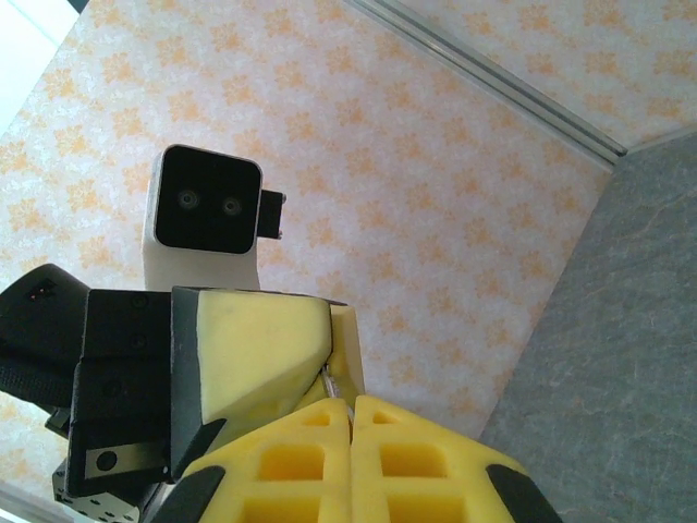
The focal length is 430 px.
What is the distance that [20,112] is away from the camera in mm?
682

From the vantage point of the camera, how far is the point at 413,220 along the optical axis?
2.522 feet

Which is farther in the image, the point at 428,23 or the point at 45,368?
the point at 428,23

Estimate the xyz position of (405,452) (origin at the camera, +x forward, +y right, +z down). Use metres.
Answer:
(0.072, 0.009, 0.033)

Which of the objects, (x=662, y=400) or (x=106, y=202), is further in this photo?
(x=106, y=202)

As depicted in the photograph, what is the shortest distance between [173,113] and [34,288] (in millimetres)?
599

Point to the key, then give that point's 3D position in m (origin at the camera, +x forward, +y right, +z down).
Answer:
(331,381), at (0.106, -0.005, 0.031)

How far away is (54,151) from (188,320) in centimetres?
74.1

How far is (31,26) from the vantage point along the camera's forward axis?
1.70 m

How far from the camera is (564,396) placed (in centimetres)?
58.8

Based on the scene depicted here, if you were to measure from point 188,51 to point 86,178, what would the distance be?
274 millimetres

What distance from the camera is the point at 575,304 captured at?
2.189ft

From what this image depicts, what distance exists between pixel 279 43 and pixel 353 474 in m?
0.81

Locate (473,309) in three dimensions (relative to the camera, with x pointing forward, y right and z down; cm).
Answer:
(77.9, 22.0, 9.5)

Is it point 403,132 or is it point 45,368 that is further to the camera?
point 403,132

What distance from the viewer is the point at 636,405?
476 mm

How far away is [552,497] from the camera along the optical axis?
20.36 inches

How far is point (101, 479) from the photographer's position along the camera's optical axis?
0.460 feet
